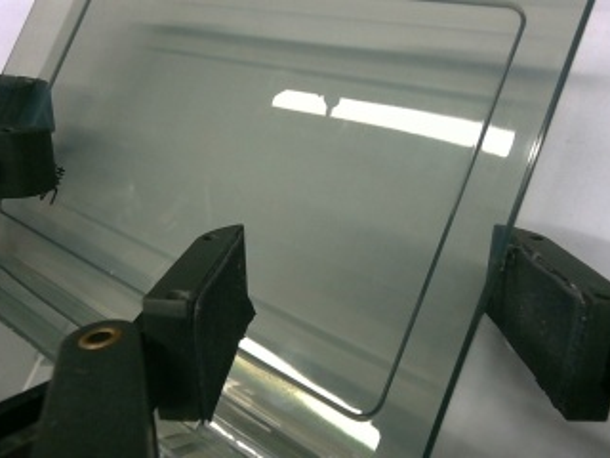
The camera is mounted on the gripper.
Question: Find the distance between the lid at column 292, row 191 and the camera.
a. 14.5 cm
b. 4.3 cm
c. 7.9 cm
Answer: a

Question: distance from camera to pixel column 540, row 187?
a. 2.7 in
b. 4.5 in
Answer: b

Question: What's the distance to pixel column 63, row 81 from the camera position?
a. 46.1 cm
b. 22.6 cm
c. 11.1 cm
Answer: b

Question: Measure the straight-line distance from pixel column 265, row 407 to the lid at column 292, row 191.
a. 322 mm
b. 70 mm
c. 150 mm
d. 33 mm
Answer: b

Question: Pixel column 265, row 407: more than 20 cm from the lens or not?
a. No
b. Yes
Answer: a

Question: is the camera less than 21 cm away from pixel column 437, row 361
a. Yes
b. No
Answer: a

